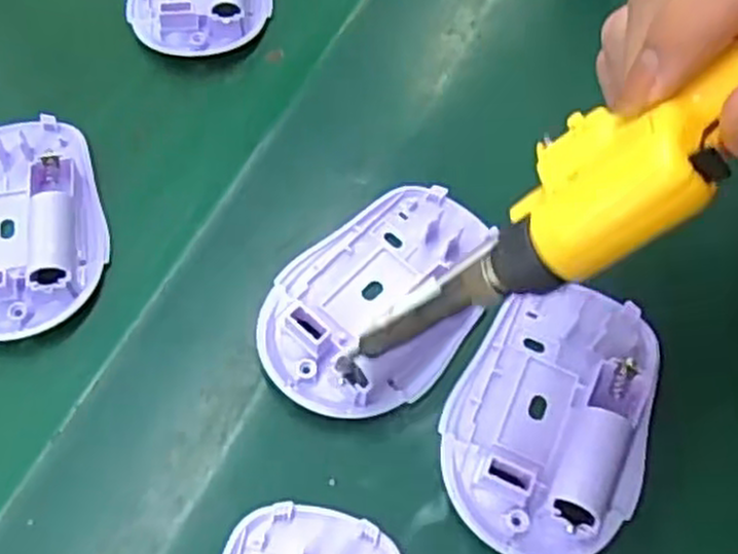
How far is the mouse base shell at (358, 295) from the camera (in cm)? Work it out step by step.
Edge pixels: (462, 206), (293, 402)
Actual size ~ 9.0 cm
Apparent size = sqrt((462 - 293)**2 + (402 - 206)**2) = 259 px
Focal length ~ 800 px
Distance = focal length * actual size / apparent size = 800 * 9.0 / 259 = 27.8 cm
